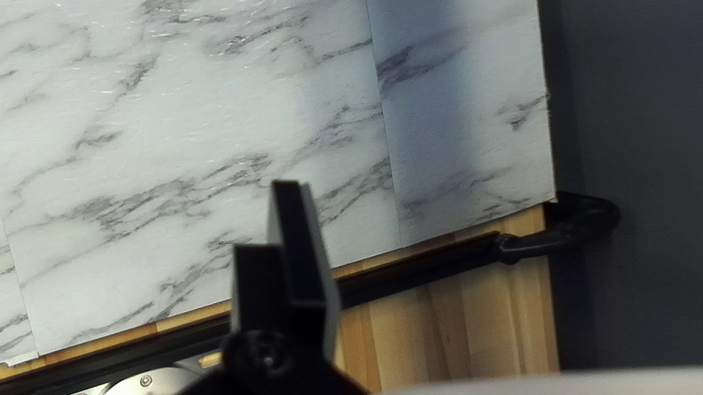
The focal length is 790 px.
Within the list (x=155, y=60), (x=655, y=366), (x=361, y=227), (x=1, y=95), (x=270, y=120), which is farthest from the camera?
(x=655, y=366)

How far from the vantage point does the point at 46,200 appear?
533 mm

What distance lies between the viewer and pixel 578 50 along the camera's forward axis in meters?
0.71

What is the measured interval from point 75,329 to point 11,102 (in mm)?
174

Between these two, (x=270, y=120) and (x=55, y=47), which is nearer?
(x=55, y=47)

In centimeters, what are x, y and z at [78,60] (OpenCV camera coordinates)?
(-19.0, -9.7, 52.7)

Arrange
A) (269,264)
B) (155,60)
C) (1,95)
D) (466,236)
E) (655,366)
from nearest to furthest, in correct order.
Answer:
1. (269,264)
2. (1,95)
3. (155,60)
4. (466,236)
5. (655,366)

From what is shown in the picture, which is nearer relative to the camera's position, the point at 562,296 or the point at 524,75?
the point at 524,75

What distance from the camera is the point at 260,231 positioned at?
61.4cm

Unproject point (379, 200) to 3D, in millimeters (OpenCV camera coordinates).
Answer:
(21, 2, 658)

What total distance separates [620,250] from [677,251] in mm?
54

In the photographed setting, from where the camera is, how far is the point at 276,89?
60.0 centimetres

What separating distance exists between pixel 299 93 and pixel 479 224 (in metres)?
0.20

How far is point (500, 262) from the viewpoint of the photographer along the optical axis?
0.73 metres

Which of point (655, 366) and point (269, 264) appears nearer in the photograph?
point (269, 264)

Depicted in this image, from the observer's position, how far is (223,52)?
57.6 cm

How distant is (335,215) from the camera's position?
2.105ft

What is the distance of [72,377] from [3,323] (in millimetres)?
64

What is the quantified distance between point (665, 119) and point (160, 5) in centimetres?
40.2

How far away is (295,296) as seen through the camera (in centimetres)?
11.3

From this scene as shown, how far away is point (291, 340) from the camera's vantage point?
10.9cm

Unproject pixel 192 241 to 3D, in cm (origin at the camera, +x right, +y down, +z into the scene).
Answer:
(-12.0, 3.3, 58.9)

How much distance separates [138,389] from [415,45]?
0.34 metres
